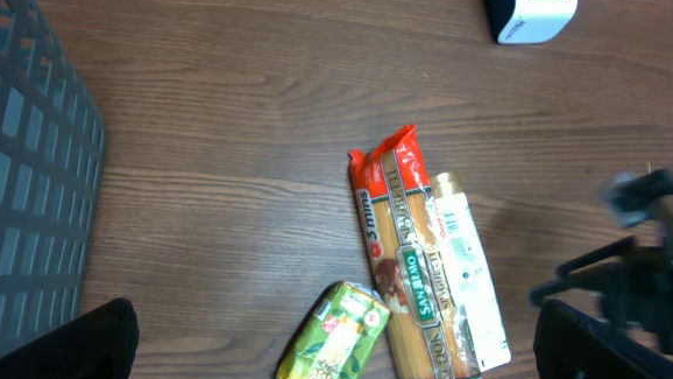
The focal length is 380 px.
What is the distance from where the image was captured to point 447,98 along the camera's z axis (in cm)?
47.7

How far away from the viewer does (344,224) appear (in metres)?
0.42

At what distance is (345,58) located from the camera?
0.46 metres

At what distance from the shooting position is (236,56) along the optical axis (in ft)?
1.43

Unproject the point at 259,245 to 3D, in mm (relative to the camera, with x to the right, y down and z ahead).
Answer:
(-81, 58, 394)

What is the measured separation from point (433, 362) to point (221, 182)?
275 millimetres

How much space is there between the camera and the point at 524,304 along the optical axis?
1.431ft

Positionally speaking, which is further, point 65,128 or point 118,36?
point 118,36

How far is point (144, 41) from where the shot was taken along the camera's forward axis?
1.373 feet

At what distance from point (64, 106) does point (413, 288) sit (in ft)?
1.07

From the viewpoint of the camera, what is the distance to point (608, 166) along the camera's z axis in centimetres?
50.2

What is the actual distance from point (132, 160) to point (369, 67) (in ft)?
0.96

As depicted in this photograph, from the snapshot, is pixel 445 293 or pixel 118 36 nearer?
pixel 445 293

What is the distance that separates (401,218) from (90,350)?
0.32m

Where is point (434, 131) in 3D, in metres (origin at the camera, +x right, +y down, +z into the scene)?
(0.120, -0.071, 0.463)

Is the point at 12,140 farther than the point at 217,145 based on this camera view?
No

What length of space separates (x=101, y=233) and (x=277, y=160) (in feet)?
0.62

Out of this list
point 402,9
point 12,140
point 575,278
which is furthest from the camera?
point 402,9

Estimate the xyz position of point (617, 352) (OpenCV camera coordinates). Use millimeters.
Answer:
(49, 28, 66)

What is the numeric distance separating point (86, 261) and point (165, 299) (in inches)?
3.11

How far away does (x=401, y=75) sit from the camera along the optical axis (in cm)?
47.2

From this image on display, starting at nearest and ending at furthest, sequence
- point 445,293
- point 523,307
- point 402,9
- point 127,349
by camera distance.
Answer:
point 127,349, point 445,293, point 523,307, point 402,9

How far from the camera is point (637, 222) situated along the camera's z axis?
0.30m
